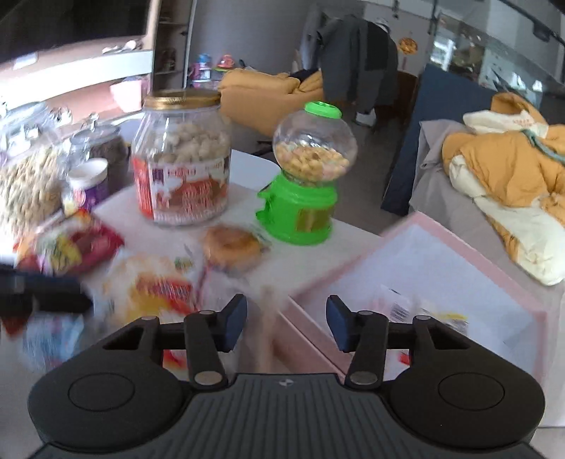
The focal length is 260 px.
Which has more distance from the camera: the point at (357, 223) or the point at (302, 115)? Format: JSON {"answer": "point at (357, 223)"}
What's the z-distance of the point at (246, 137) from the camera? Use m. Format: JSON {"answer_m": 1.95}
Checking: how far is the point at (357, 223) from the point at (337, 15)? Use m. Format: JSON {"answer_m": 5.03}
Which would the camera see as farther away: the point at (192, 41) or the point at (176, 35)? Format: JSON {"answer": "point at (192, 41)"}
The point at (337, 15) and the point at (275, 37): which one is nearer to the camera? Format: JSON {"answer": "point at (275, 37)"}
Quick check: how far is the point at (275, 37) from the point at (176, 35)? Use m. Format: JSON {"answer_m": 2.08}
